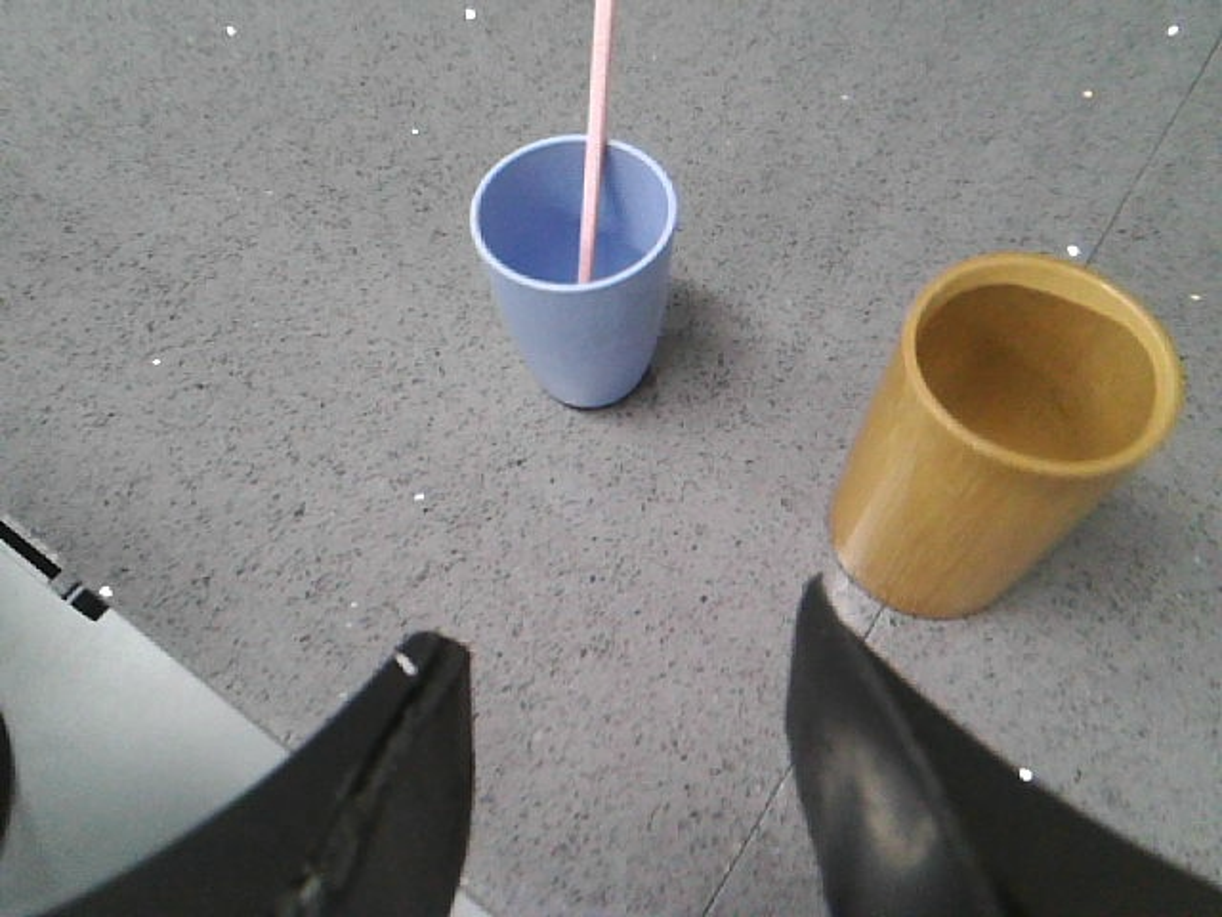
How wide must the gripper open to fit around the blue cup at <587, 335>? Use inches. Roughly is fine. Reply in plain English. Close to 3 in.
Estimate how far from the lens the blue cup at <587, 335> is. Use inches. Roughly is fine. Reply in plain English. 14 in from the camera.
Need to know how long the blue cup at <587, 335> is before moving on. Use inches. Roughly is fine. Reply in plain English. 4 in.
